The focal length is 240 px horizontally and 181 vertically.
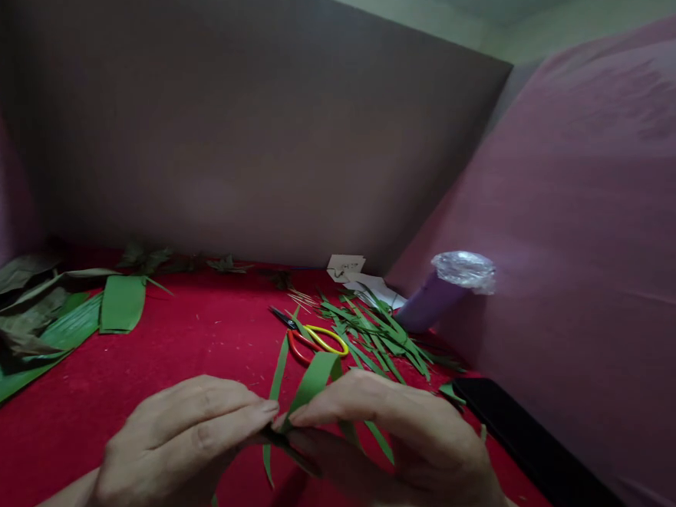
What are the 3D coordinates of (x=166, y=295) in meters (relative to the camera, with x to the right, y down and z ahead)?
(-0.305, 0.101, 0.370)

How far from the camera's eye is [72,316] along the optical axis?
262mm

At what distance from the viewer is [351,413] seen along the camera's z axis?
10.6cm

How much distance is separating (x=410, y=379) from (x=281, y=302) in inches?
10.41

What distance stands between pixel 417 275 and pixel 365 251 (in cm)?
15.7

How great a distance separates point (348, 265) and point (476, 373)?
15.32 inches

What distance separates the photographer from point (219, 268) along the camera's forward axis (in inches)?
20.06

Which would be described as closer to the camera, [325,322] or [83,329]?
[83,329]

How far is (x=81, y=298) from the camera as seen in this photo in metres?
0.294

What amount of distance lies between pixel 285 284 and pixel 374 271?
0.954 feet

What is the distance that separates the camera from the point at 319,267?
0.691m

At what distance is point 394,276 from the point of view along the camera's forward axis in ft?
2.270

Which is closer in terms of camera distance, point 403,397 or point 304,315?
point 403,397

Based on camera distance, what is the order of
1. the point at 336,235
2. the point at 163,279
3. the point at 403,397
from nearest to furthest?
the point at 403,397 < the point at 163,279 < the point at 336,235

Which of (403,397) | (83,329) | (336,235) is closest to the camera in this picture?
(403,397)

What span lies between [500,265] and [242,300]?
18.21 inches

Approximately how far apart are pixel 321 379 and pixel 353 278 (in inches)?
21.30

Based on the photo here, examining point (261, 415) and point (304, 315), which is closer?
point (261, 415)

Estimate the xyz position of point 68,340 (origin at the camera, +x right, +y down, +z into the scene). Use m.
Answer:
(-0.347, 0.152, 0.234)

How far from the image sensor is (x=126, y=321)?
291mm

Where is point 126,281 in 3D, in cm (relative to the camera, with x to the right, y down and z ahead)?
(-37.2, 6.6, 35.0)

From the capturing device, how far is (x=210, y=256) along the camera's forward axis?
1.760 ft

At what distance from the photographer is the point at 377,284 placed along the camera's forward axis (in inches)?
26.41
